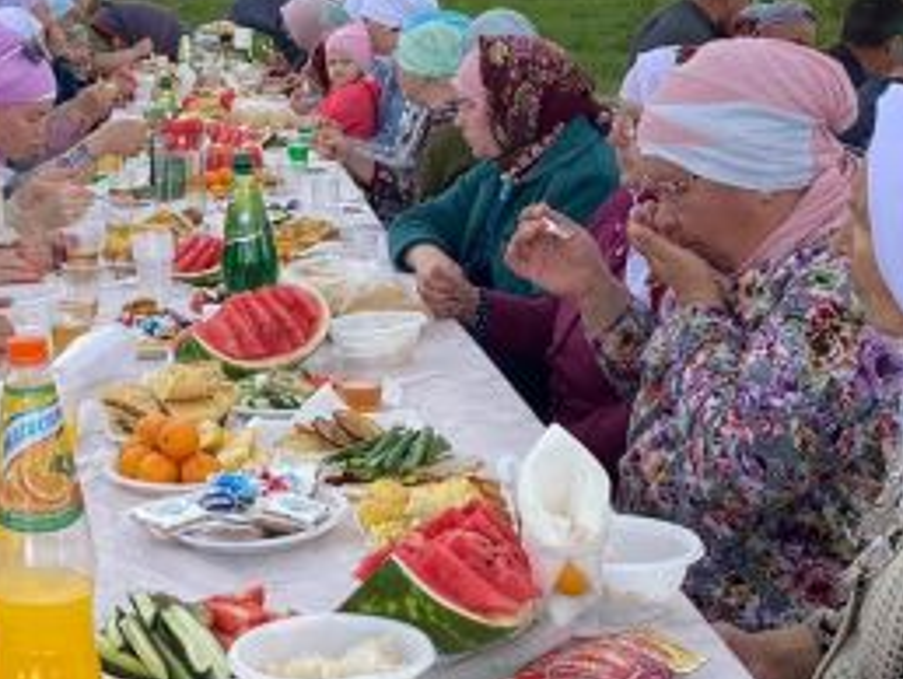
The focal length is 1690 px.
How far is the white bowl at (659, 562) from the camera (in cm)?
215.2
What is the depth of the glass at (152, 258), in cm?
472.3
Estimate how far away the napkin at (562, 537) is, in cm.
205.3
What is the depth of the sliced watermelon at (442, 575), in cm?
191.2
